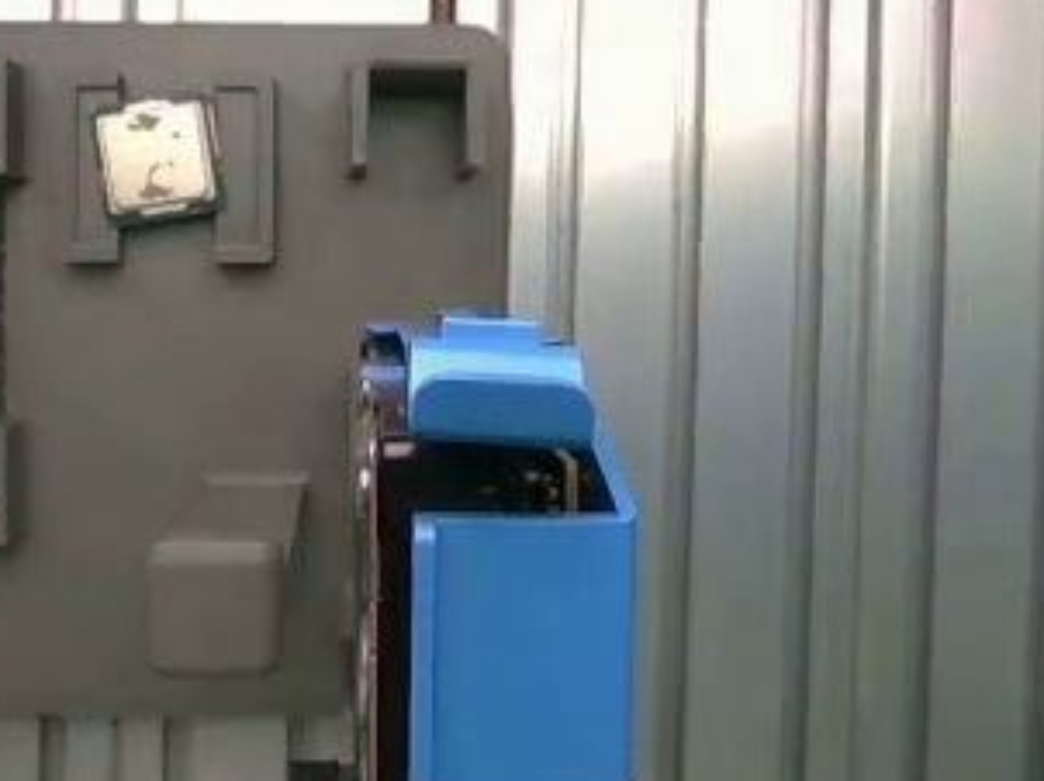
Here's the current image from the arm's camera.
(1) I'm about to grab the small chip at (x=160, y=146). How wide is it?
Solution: 3.5cm
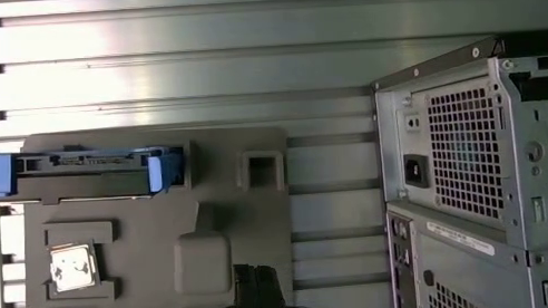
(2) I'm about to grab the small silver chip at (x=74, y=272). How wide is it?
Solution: 3.5cm
